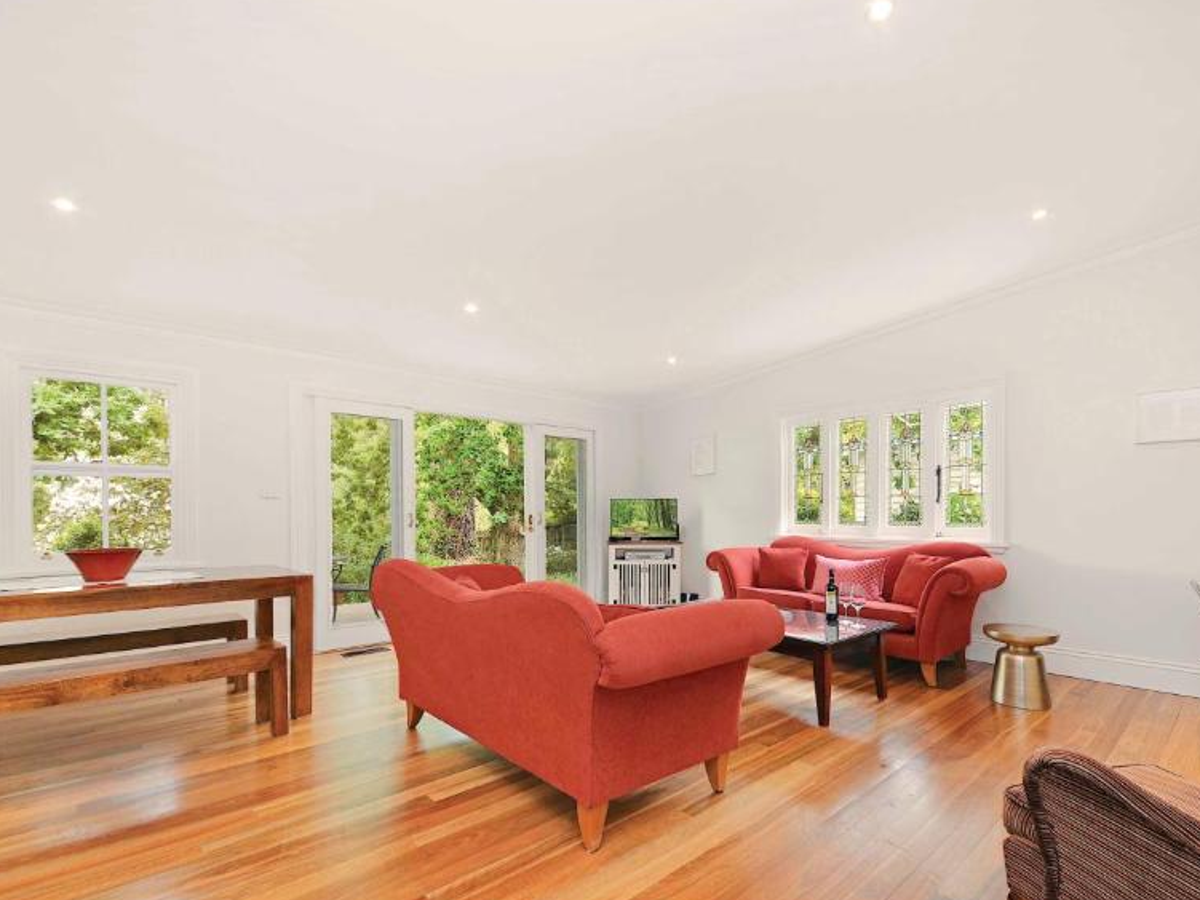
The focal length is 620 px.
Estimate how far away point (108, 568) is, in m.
2.635
